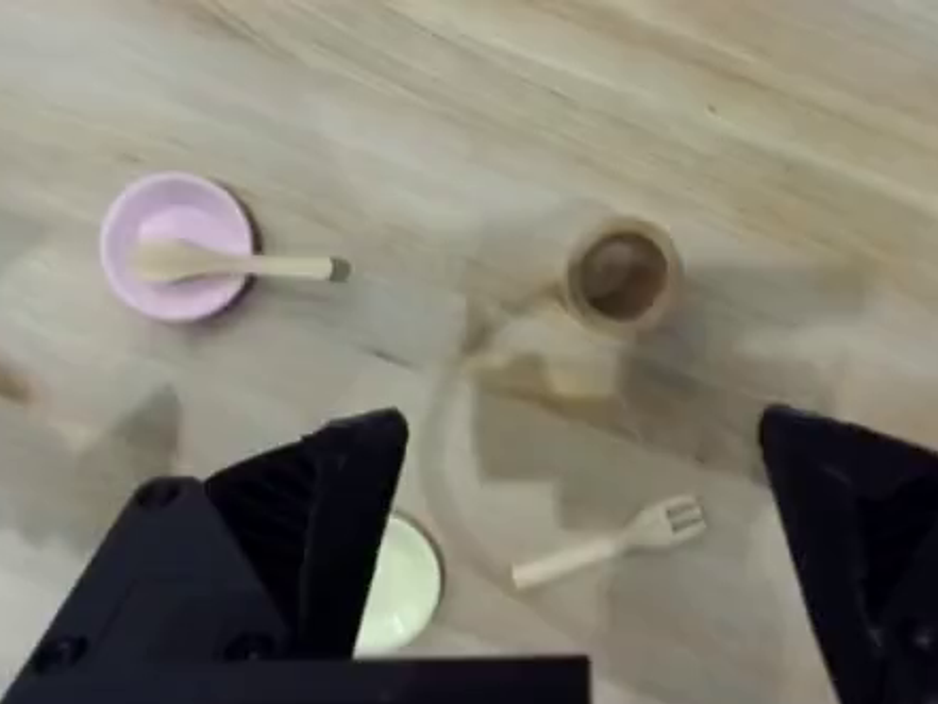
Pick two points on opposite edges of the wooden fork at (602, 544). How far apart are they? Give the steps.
Physical size ≈ 11.4 cm
Opposite edges: (510, 575), (702, 511)
Size in pixels = sqrt((702 - 510)^2 + (575 - 511)^2) = 202 px
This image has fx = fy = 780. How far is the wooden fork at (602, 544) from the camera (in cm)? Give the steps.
Depth = focal length * physical size / size in pixels = 780 * 11.4 / 202 = 44.0 cm
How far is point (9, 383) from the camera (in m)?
0.423
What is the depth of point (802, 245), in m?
0.442
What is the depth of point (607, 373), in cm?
43.9
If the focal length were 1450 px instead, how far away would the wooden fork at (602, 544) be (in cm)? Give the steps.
Depth = focal length * physical size / size in pixels = 1450 * 11.4 / 202 = 81.8 cm
